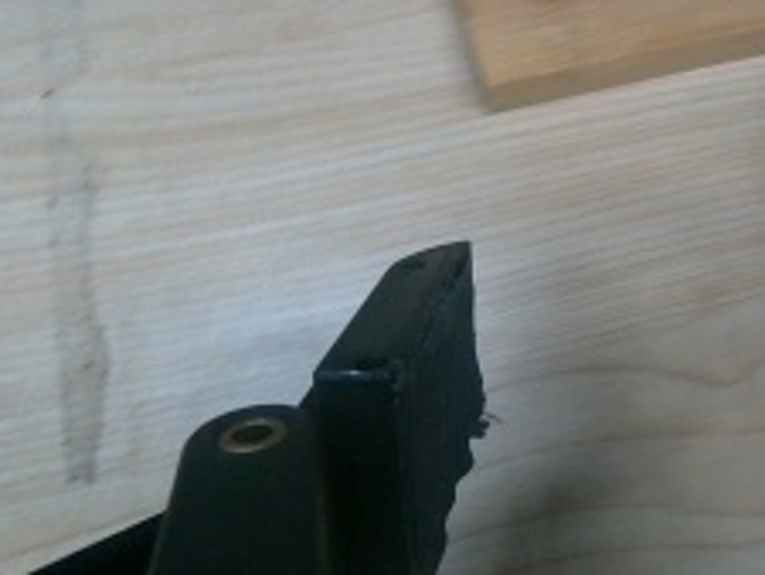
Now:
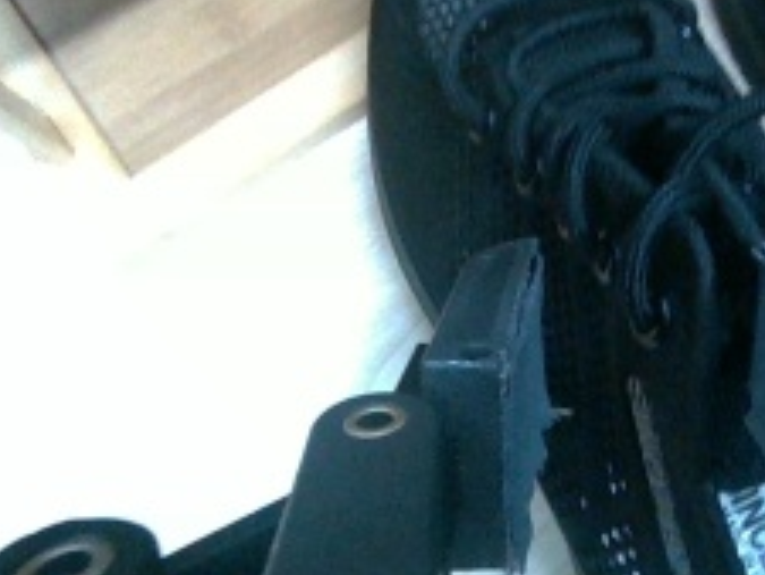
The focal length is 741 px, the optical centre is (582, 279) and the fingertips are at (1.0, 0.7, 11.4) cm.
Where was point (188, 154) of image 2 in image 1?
[620, 1]
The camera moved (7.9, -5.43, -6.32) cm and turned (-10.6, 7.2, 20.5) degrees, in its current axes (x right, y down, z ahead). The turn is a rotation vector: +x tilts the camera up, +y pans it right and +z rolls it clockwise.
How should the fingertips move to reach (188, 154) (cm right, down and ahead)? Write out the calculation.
Match in image 1: (620, 1)
Lens distortion: small
With the camera's turn undone = (620, 1) rotated by (10.6, -7.2, -20.5) degrees = (391, -148)
Parallax in y = -148 − 154 = -302 px
Pixels from centre = -148 − 279 = -427 px
Depth = (focal length × move down − pixels from centre × move ahead) / parallax = (741 × (-5.43) − (-427) × (-6.32)) / (-302) = (-4023.63 − 2698.64) / (-302) = -6722.27 / (-302) = 22.3 cm
Right of the camera = (x − centre x) × depth / focal length = (188 − 582) × 22.3 / 741 = -11.9 cm
Down from the camera = (y − centre y) × depth / focal length = (154 − 279) × 22.3 / 741 = -3.8 cm
From the fingertips = (right, down, depth) − fingertips = (-11.9, -3.8, 22.3) − (1.0, 0.7, 11.4) = (-12.9, -4.5, 10.9) cm
Between the fingers? no
